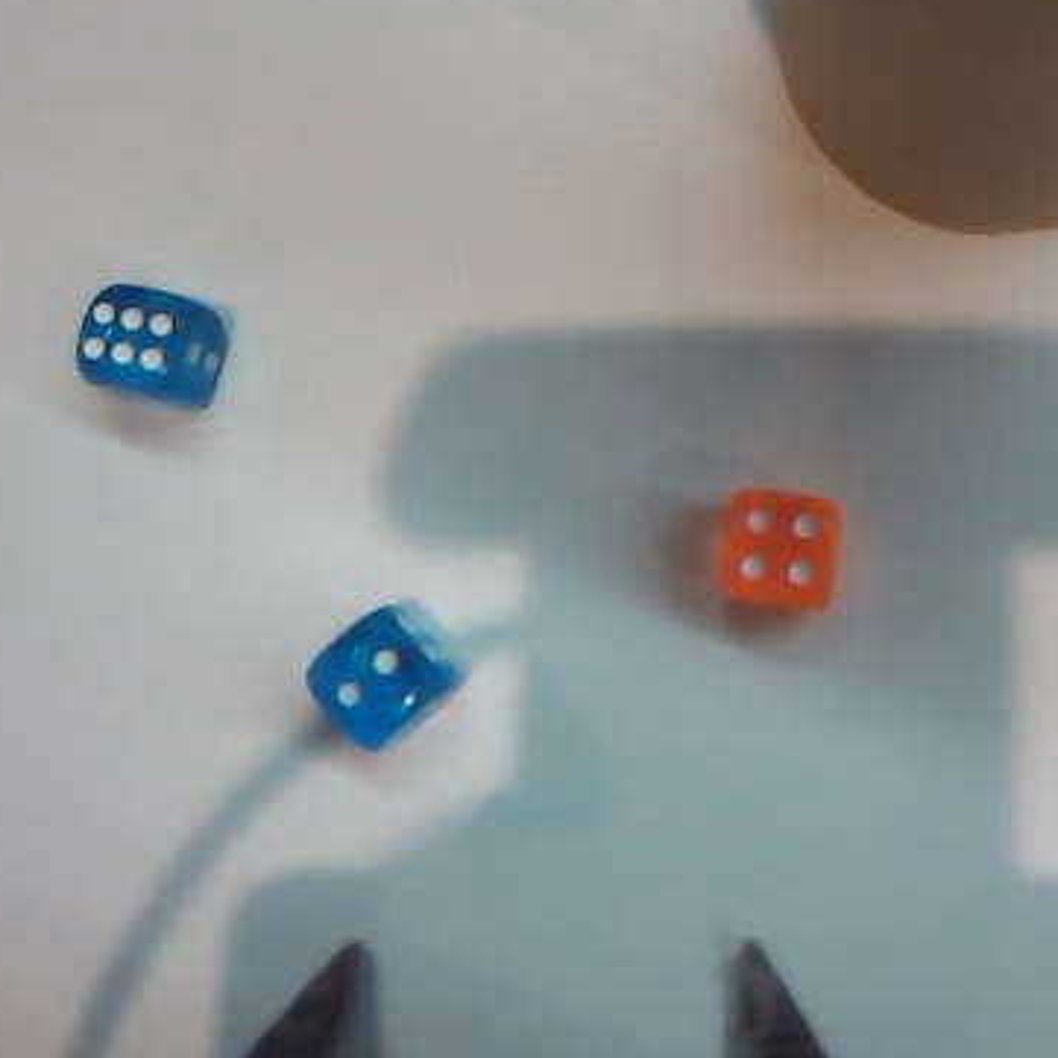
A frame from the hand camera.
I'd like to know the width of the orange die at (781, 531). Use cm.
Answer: About 1.2 cm.
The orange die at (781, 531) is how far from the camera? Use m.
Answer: About 0.137 m.
